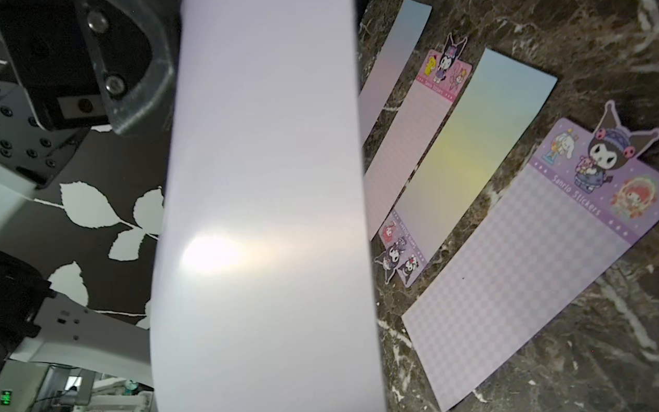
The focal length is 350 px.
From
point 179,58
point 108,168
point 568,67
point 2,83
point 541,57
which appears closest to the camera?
point 179,58

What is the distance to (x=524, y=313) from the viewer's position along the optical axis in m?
0.233

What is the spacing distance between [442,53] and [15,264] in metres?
0.521

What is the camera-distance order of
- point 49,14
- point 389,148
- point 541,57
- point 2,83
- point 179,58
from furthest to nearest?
1. point 389,148
2. point 541,57
3. point 2,83
4. point 49,14
5. point 179,58

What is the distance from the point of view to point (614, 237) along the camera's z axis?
0.658 feet

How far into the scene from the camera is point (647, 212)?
190 mm

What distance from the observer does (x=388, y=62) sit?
1.749 ft

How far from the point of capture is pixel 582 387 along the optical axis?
0.619ft

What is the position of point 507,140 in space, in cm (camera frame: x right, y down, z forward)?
(14.8, -4.9, 29.3)

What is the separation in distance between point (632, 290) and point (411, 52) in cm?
37.7

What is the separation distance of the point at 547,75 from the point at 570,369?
0.663 feet

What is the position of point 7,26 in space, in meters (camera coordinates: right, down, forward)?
(-0.129, -0.066, 0.154)

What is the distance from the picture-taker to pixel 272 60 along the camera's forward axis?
0.225ft

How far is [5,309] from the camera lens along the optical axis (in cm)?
36.3

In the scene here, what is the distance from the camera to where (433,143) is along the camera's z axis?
383mm

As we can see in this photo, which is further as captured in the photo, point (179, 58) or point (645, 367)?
point (645, 367)

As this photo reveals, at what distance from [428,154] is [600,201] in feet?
0.614

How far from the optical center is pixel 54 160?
0.260 meters

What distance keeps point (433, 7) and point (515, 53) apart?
182 millimetres

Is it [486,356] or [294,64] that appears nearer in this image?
[294,64]

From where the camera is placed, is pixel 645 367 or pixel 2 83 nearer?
pixel 645 367

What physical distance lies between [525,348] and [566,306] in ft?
0.123

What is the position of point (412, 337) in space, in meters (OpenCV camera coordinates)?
(0.079, 0.118, 0.318)
